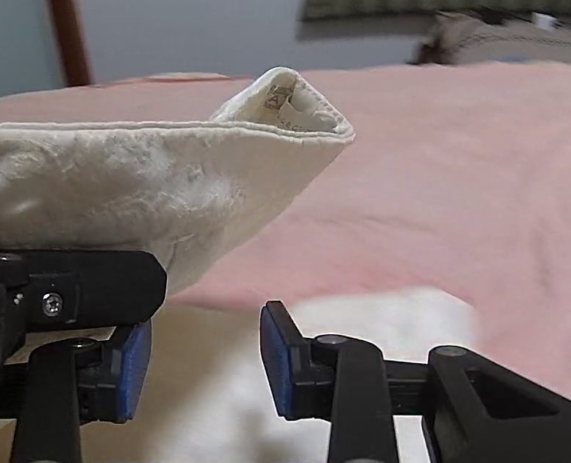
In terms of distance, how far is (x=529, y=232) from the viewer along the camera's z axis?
13.75 inches

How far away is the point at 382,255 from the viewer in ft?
1.144

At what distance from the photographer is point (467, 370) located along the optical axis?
8.9cm

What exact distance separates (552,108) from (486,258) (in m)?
0.310

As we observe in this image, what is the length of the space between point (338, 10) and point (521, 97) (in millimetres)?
884

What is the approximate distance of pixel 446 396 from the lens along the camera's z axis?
3.21 inches

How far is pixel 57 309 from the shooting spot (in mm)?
103

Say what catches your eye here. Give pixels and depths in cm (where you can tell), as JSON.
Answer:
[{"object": "blanket", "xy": [541, 210], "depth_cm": 37.2}, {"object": "pants", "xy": [82, 173]}]

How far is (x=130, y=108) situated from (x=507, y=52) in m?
0.713

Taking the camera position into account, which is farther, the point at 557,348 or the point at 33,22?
the point at 33,22

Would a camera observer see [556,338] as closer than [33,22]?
Yes

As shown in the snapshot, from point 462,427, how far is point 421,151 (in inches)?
17.24

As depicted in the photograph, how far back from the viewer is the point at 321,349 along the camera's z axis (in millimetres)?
103

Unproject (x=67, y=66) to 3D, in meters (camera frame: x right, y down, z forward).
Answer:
(-0.688, -0.524, 1.591)

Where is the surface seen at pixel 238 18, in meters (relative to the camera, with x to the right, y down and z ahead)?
(-0.122, -0.597, 1.455)

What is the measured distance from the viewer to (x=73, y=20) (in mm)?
1528

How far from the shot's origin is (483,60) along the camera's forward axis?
94.5 centimetres

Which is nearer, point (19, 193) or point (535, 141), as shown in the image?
point (19, 193)
